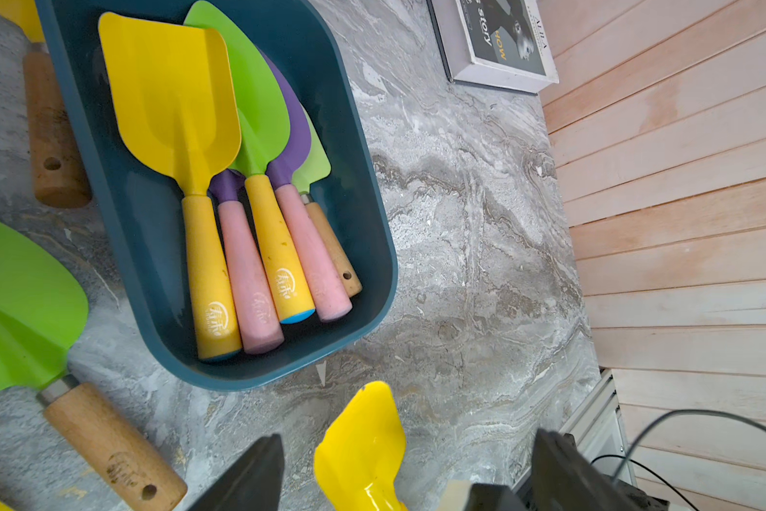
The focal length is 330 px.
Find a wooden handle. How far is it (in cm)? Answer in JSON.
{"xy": [53, 129], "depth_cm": 17.5}
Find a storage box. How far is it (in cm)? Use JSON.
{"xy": [373, 245], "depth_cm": 26.6}
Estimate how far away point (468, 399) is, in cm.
37.9
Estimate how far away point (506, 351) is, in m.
0.440
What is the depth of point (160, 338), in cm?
15.7
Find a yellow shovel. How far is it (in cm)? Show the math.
Position in the image: (362, 452)
Opposite edges: (319, 485), (401, 464)
Span in pixels = sqrt((401 - 319)^2 + (485 - 464)^2) = 85 px
Actual span ≈ 6.5 cm
Depth = focal length * actual span / span in pixels = 330 * 6.5 / 85 = 25.2 cm
